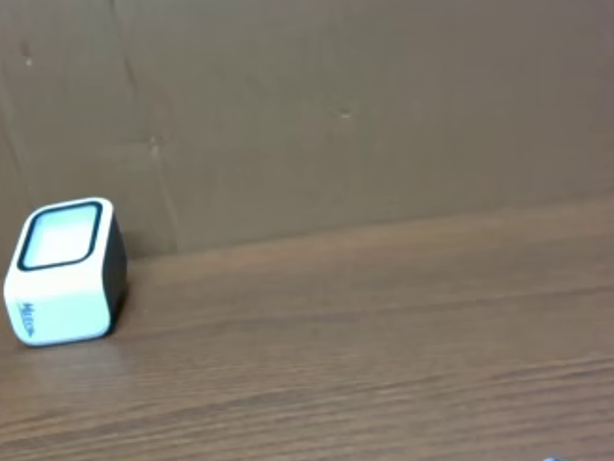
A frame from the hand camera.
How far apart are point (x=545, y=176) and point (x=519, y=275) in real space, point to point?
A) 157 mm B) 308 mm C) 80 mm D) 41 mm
A) 157 mm
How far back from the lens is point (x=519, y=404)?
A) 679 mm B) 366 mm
B) 366 mm
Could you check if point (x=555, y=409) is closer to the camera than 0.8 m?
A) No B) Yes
B) Yes
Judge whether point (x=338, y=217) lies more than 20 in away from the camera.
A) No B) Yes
B) Yes
